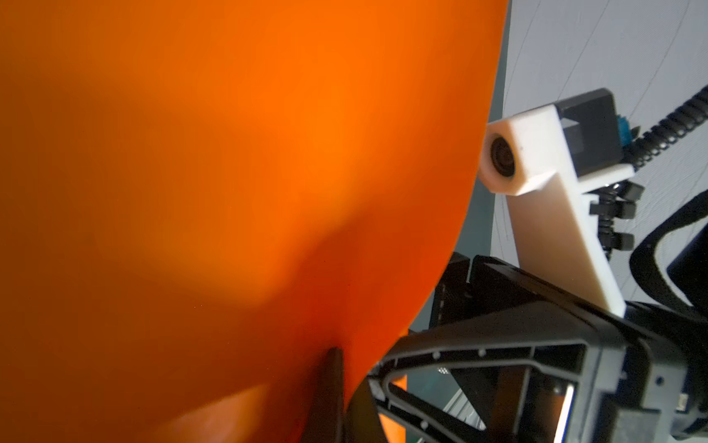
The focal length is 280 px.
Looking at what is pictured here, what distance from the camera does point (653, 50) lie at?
1.280ft

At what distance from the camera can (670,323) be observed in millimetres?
122

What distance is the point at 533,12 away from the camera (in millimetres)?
446

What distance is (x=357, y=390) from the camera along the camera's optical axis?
0.257 ft

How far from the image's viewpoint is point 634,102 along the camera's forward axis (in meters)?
0.408

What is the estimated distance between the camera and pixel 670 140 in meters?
0.115

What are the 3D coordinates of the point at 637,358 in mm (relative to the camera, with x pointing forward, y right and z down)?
(94, 89, 40)

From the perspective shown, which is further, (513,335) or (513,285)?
(513,285)

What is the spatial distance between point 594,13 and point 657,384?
0.531 metres

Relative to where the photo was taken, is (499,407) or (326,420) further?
(499,407)

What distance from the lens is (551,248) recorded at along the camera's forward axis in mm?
127

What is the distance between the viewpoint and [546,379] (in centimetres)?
9.8

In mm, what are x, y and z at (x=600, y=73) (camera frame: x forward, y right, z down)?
(422, 366, -207)

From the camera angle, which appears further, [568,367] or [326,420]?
[568,367]

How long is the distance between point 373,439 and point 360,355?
29 millimetres

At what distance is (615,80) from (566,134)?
1.506ft

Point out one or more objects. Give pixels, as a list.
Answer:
- paper (204, 182)

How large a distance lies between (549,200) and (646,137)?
0.044 m
